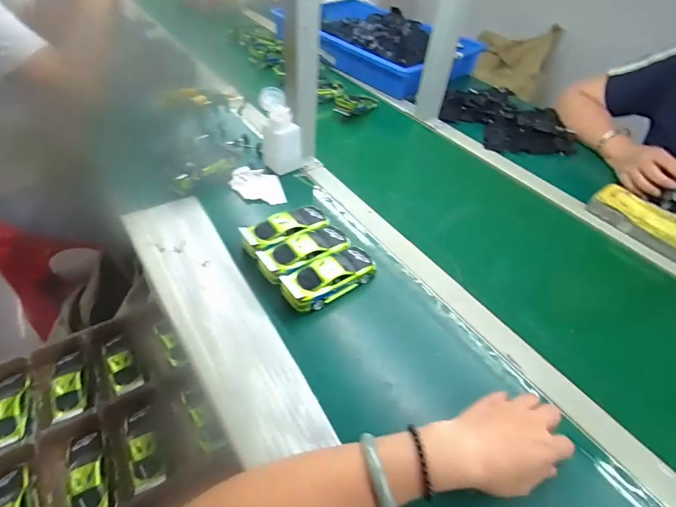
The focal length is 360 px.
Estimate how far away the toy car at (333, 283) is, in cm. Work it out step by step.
Edge pixels: (284, 299), (371, 258)
Actual size ≈ 12.6 cm
Size in pixels = sqrt((371 - 284)^2 + (299 - 258)^2) = 96 px
Distance = focal length * actual size / size in pixels = 360 * 12.6 / 96 = 47.2 cm
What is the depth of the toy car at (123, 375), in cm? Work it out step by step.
Edge pixels: (116, 353), (130, 390)
Actual size ≈ 6.5 cm
Size in pixels = sqrt((130 - 116)^2 + (390 - 353)^2) = 40 px
Distance = focal length * actual size / size in pixels = 360 * 6.5 / 40 = 58.5 cm
